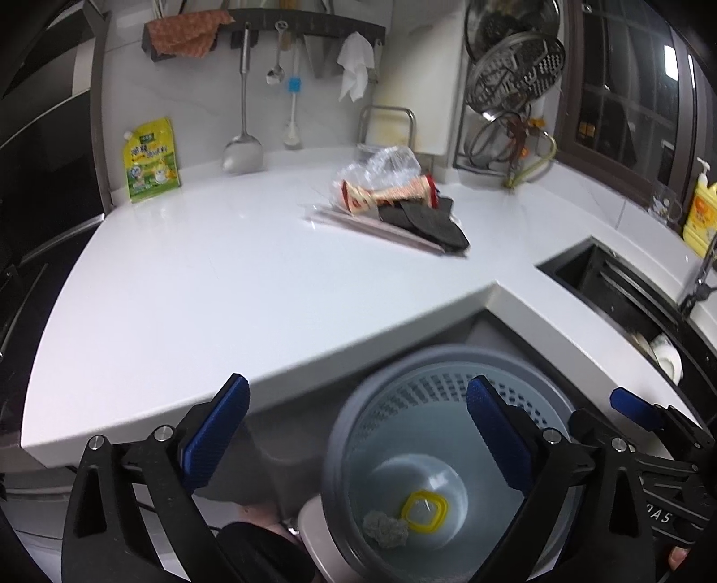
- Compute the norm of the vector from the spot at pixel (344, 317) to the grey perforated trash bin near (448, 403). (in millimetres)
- That's roughly 207 mm.
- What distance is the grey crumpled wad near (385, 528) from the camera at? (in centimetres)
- Approximately 28.7 cm.
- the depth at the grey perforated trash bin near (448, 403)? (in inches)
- The grey perforated trash bin near (448, 403) sits about 12.7 in away.
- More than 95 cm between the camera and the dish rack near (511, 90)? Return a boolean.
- false
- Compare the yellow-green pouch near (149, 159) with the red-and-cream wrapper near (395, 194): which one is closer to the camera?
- The red-and-cream wrapper, by the look of it.
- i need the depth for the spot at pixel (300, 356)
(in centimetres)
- Somewhere near 17.5 cm.
